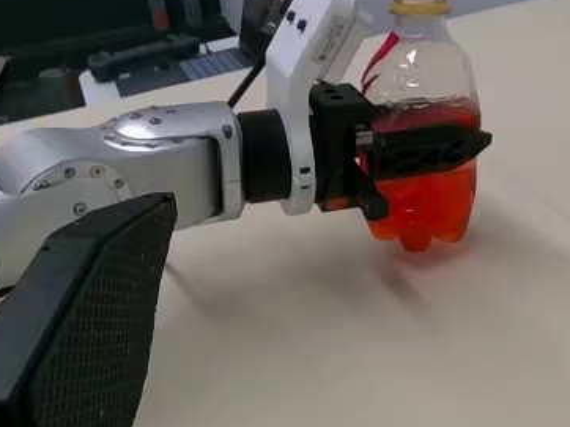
> Would the bottle seen at (424, 112) be more than 100 millimeters from the camera in this shot? Return JSON.
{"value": true}
> What is the distance between the camera and the red-orange drink seen at (425, 202) in millimetres? Return JSON.
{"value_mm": 352}
> What's the distance to the point at (136, 337) from the camera position in millimetres? Return JSON.
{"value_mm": 86}
> Q: distance between the bottle seen at (424, 112) and the red-orange drink seen at (425, 202) in millimetres? Return JSON.
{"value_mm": 58}
> Estimate how far the point at (361, 249) lies from the point at (468, 380) in the physical scene. Give it in millimetres. Return JSON.
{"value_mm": 109}
